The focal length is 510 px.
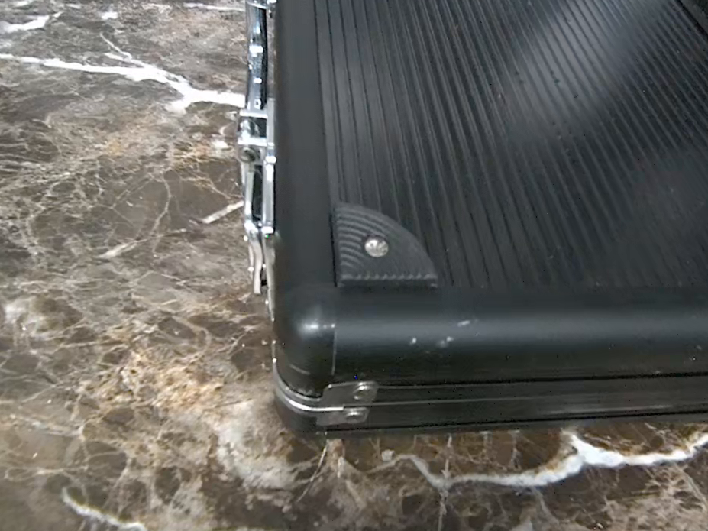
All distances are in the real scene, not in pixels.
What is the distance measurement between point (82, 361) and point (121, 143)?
0.342 feet

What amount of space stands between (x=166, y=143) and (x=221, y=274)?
77 mm

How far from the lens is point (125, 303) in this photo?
19.1 cm

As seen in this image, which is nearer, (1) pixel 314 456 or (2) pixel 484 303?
(2) pixel 484 303

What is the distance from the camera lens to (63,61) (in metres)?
0.270

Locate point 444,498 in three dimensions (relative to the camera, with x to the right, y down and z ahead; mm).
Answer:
(29, 70, 159)

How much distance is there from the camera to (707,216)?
0.525ft

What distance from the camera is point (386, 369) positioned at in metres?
0.123

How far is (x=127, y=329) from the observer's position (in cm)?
18.4

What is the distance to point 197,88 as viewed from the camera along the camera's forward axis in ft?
0.890

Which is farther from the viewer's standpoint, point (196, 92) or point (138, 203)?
point (196, 92)

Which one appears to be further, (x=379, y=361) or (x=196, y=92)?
(x=196, y=92)

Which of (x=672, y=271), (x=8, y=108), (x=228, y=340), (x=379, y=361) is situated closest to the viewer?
(x=379, y=361)

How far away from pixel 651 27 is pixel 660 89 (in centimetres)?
4.9

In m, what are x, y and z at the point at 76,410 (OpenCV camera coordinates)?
(-0.087, 0.044, 0.165)

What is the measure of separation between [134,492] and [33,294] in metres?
0.081

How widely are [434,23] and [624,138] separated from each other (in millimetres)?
87

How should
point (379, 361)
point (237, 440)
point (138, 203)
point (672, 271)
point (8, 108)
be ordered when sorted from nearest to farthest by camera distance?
point (379, 361)
point (672, 271)
point (237, 440)
point (138, 203)
point (8, 108)

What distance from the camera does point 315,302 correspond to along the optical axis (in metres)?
0.126

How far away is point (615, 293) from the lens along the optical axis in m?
0.135

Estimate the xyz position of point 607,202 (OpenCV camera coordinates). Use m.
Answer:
(0.080, -0.018, 0.159)

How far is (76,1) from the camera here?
0.999 ft
